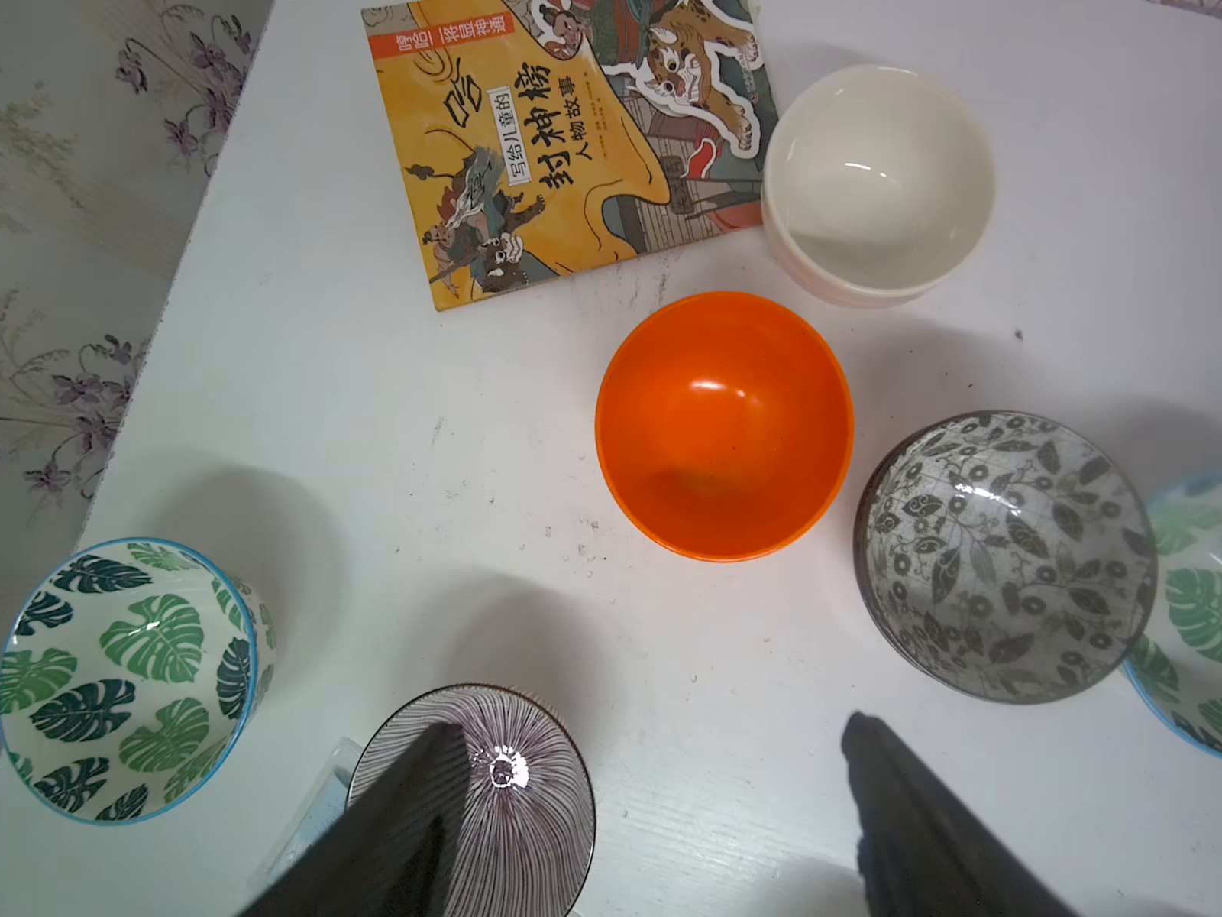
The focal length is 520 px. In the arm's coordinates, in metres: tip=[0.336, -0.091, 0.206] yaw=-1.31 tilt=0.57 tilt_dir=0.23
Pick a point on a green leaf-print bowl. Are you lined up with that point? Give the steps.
Green leaf-print bowl: pixel (140, 647)
Where the gripper would land: (651, 585)
Offset right in the image ≈ -0.279 m
Offset up in the image ≈ -0.030 m
Image right, in the arm's axes = (cos(yaw), sin(yaw)) = (cos(-1.31), sin(-1.31)) = (0.258, -0.966)
Image up, in the arm's axes = (-sin(yaw), cos(yaw)) = (0.966, 0.258)
Move = offset right × image right + offset up × image up = -0.279 × (0.258, -0.966) + (-0.030) × (0.966, 0.258) = (-0.101, 0.262) m
Target = tip + move = (0.336, -0.091) + (-0.101, 0.262) = (0.235, 0.171) m
Length of the move = √((-0.101)² + 0.262²) = 0.281 m
Lined up (within 0.02 m)? 0.281 ≥ 0.02, so no
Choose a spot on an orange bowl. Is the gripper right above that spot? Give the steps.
Orange bowl: pixel (725, 418)
Where the gripper would land: (651, 585)
Offset right in the image ≈ 0.040 m
Offset up in the image ≈ 0.085 m
Image right, in the arm's axes = (cos(yaw), sin(yaw)) = (cos(-1.31), sin(-1.31)) = (0.258, -0.966)
Image up, in the arm's axes = (-sin(yaw), cos(yaw)) = (0.966, 0.258)
Move = offset right × image right + offset up × image up = 0.040 × (0.258, -0.966) + 0.085 × (0.966, 0.258) = (0.092, -0.017) m
Target = tip + move = (0.336, -0.091) + (0.092, -0.017) = (0.428, -0.108) m
Length of the move = √(0.092² + (-0.017)²) = 0.094 m
Lined up (within 0.02 m)? 0.094 ≥ 0.02, so no
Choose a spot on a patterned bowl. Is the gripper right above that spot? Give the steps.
Patterned bowl: pixel (1006, 558)
Where the gripper would land: (651, 585)
Offset right in the image ≈ 0.180 m
Offset up in the image ≈ 0.017 m
Image right, in the arm's axes = (cos(yaw), sin(yaw)) = (cos(-1.31), sin(-1.31)) = (0.258, -0.966)
Image up, in the arm's axes = (-sin(yaw), cos(yaw)) = (0.966, 0.258)
Move = offset right × image right + offset up × image up = 0.180 × (0.258, -0.966) + 0.017 × (0.966, 0.258) = (0.063, -0.169) m
Target = tip + move = (0.336, -0.091) + (0.063, -0.169) = (0.399, -0.260) m
Length of the move = √(0.063² + (-0.169)²) = 0.180 m
Lined up (within 0.02 m)? 0.180 ≥ 0.02, so no
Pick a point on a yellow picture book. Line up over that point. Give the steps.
Yellow picture book: pixel (583, 122)
Where the gripper would land: (651, 585)
Offset right in the image ≈ -0.041 m
Offset up in the image ≈ 0.260 m
Image right, in the arm's axes = (cos(yaw), sin(yaw)) = (cos(-1.31), sin(-1.31)) = (0.258, -0.966)
Image up, in the arm's axes = (-sin(yaw), cos(yaw)) = (0.966, 0.258)
Move = offset right × image right + offset up × image up = -0.041 × (0.258, -0.966) + 0.260 × (0.966, 0.258) = (0.241, 0.107) m
Target = tip + move = (0.336, -0.091) + (0.241, 0.107) = (0.577, 0.016) m
Length of the move = √(0.241² + 0.107²) = 0.264 m
Already lined up (within 0.02 m)? 0.264 ≥ 0.02, so no
